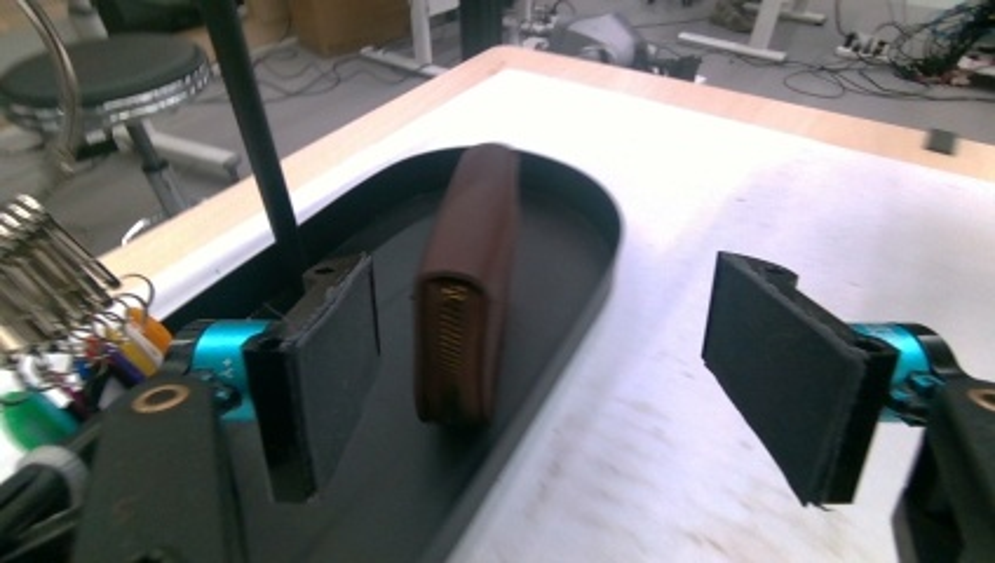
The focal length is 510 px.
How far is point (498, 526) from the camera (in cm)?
18.4
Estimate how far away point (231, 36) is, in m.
0.183
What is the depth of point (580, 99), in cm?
45.9
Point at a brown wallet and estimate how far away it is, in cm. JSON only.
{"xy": [465, 273], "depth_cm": 15.6}
